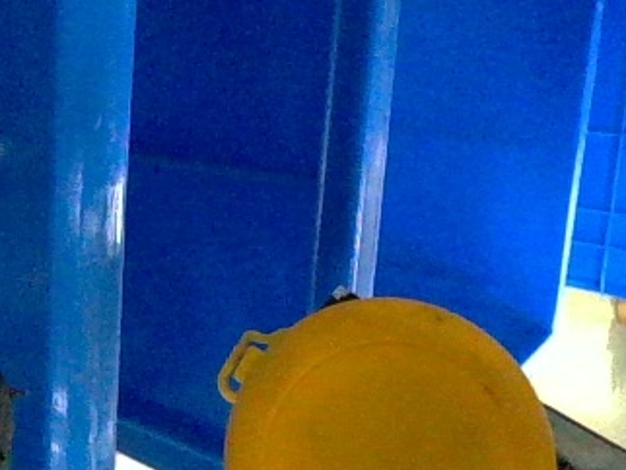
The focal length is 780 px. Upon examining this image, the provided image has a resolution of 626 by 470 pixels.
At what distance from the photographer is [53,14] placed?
0.427 ft

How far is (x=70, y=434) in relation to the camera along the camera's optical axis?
14.4 centimetres

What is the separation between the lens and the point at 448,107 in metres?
0.510

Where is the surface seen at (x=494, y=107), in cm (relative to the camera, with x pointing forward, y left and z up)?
(49.9, -11.3, 8.0)

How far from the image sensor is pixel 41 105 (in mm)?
135

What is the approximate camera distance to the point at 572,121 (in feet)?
1.583

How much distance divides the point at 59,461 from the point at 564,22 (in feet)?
1.380

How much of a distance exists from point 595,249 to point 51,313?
57.4 centimetres

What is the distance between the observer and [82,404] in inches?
5.70

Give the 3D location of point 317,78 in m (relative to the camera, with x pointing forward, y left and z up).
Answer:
(0.213, -0.001, 0.043)

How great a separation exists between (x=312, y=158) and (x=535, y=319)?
1.107 ft

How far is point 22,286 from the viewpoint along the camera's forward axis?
0.472 feet

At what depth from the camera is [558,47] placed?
478 mm

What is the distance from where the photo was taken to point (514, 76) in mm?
491

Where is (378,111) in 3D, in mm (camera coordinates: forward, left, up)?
(216, -18, 34)
